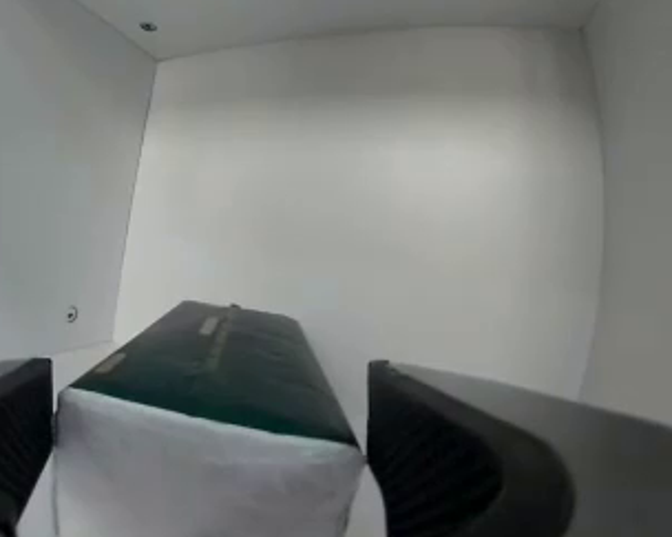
Measured in 3D, the distance from the surface at [365, 146] to the surface at [158, 458] is 8.9 inches.
Of the surface at [365, 146] and the surface at [29, 485], the more remote from the camera is the surface at [365, 146].
The surface at [217, 182] is farther from the camera than the surface at [158, 458] by 7.3 inches.
The distance from the camera to the surface at [264, 275] is 10.0 inches.
From where the picture was taken, the surface at [306, 186] is about 9.8 inches away.
A string stretched from the surface at [29, 485] to the surface at [217, 182] would measure 9.6 inches.
